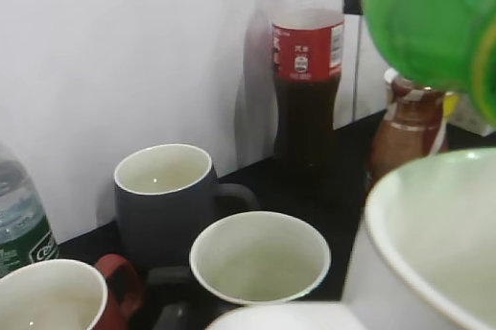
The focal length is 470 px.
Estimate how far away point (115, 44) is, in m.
0.367
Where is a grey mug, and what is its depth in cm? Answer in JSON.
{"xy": [165, 198], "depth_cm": 33.5}
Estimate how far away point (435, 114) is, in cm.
31.5
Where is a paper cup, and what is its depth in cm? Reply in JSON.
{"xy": [261, 254], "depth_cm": 30.7}
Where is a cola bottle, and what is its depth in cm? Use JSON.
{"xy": [303, 77], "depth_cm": 39.9}
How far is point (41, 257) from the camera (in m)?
0.332
